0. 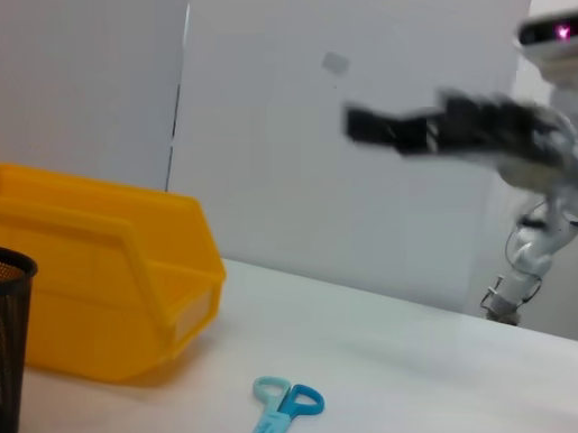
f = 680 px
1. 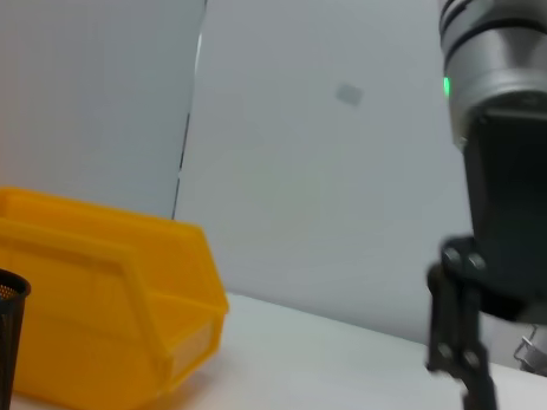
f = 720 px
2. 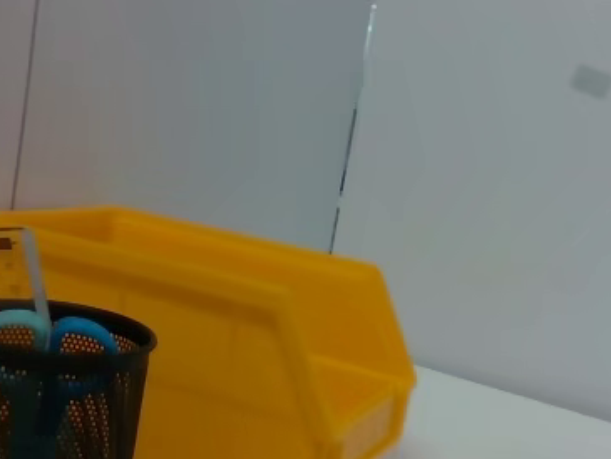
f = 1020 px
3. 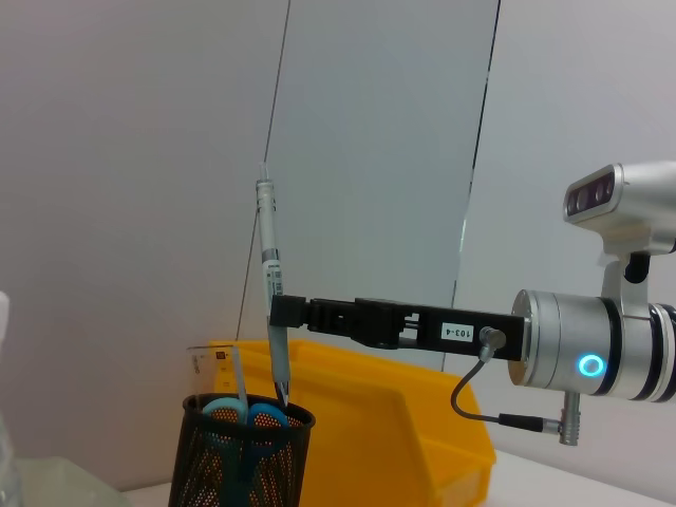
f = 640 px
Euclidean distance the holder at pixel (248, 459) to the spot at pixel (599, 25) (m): 0.739
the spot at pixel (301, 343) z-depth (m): 0.649
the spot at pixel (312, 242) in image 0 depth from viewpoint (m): 0.872
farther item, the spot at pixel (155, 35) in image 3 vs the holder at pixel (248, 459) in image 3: spot at pixel (155, 35) in image 3
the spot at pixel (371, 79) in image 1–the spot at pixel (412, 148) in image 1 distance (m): 0.092
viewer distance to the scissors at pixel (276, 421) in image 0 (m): 0.447
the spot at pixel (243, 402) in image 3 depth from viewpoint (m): 0.381
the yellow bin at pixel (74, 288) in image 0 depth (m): 0.459
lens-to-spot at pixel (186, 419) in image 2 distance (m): 0.495
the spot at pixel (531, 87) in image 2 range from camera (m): 0.852
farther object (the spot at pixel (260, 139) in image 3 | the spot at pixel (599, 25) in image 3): spot at pixel (599, 25) in image 3
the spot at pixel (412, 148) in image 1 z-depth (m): 0.833
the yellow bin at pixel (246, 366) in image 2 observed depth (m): 0.477
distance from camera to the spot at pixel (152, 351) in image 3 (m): 0.521
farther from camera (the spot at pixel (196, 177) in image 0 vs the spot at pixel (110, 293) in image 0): spot at pixel (196, 177) in image 0
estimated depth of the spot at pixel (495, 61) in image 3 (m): 0.910
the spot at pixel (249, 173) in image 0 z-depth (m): 0.878
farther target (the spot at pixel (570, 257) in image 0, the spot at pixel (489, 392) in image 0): spot at pixel (570, 257) in image 0
